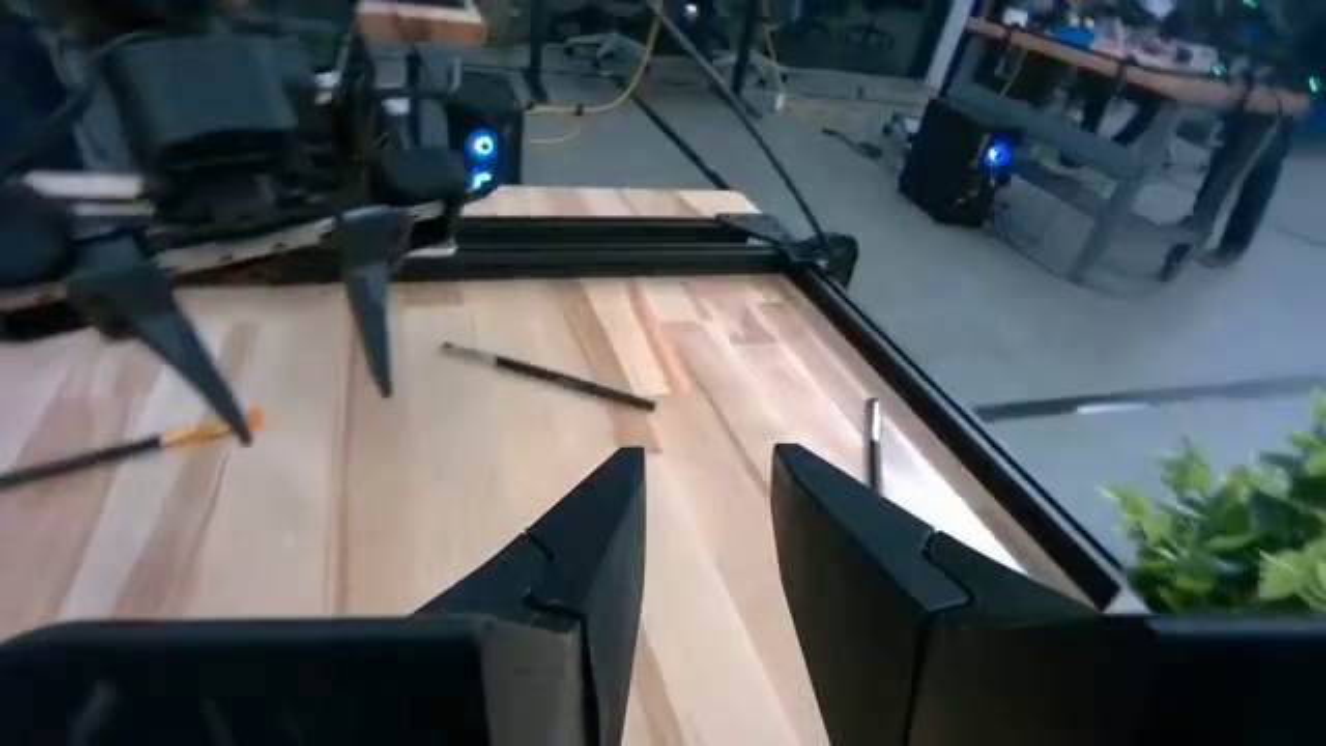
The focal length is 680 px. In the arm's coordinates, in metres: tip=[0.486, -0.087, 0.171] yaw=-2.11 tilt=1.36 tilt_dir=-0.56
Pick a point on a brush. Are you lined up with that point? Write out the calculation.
Brush: at (543, 374)
Going straight down, the gripper lands: below the image
Error right in the image: about -0.067 m
Error up in the image: about 0.271 m
Image right, in the arm's axes = (cos(yaw), sin(yaw)) = (cos(-2.11), sin(-2.11)) = (-0.513, -0.858)
Image up, in the arm's axes = (-sin(yaw), cos(yaw)) = (0.858, -0.513)
Move = error right * image right + error up * image up = -0.067 * (-0.513, -0.858) + 0.271 * (0.858, -0.513) = (0.267, -0.082) m
Goal = tip + move = (0.486, -0.087) + (0.267, -0.082) = (0.753, -0.169) m
Distance to move = sqrt(0.267^2 + (-0.082)^2) = 0.279 m
Lined up (within 0.02 m)? 0.279 >= 0.02, so no
